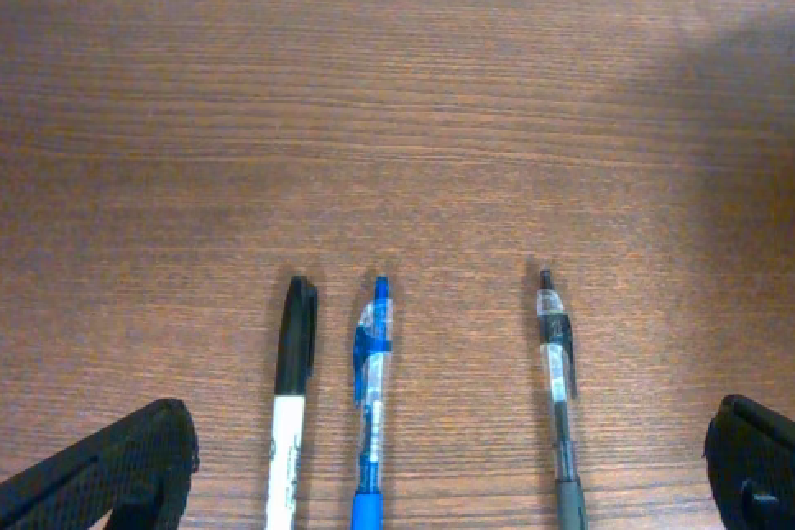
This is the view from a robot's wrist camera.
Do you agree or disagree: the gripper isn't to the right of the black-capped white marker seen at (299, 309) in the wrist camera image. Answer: disagree
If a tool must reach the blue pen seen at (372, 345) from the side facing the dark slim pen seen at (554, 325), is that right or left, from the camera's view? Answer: right
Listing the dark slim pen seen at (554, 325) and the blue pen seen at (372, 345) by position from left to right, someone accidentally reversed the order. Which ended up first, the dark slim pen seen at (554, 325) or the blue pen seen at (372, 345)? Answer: the dark slim pen
